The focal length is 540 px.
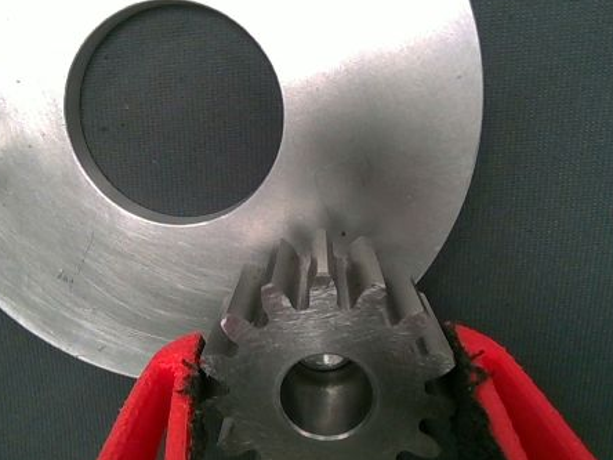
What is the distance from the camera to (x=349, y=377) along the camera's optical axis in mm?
93

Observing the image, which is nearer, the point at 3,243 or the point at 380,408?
the point at 380,408

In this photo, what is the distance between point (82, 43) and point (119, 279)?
0.055 m

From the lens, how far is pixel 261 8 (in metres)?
0.110

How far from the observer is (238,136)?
0.123m

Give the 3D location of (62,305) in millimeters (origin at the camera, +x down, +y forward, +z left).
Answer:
(19, 130, 61)

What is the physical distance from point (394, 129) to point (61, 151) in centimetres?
7.6

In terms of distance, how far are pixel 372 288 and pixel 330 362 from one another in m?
0.022

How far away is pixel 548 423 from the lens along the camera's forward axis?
74 millimetres

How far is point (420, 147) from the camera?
4.61 inches

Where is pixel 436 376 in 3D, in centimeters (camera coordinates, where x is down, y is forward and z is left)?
(2.3, 8.5, -2.0)

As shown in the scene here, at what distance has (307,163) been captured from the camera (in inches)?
4.67

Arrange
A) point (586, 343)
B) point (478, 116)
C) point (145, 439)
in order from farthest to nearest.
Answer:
point (586, 343)
point (478, 116)
point (145, 439)

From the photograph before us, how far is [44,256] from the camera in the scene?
126 mm

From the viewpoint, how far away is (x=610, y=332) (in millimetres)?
137

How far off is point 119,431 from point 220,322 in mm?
23

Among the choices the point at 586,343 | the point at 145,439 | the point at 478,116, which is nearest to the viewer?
the point at 145,439

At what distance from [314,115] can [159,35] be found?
0.040 meters

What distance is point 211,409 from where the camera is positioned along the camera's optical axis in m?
0.088

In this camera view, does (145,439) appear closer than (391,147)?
Yes

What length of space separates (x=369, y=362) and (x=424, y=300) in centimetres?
1.8

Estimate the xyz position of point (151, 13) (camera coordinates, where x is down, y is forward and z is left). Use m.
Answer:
(-0.049, 0.116, 0.035)

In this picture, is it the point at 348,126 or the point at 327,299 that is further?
the point at 348,126
